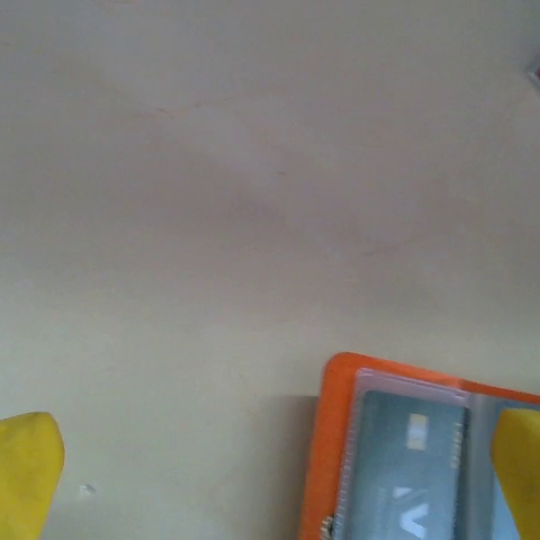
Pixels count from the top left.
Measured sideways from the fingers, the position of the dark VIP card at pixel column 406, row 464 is 4.3 centimeters to the right.
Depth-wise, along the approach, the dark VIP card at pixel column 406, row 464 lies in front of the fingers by 3.1 centimeters.
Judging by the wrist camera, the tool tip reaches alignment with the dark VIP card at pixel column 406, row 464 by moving down.
